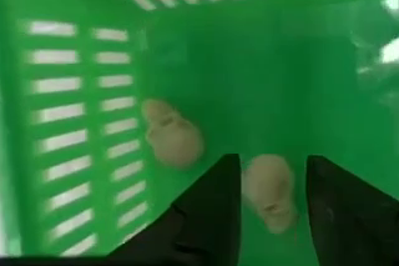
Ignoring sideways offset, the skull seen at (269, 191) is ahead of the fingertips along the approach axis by 0.01 metres.
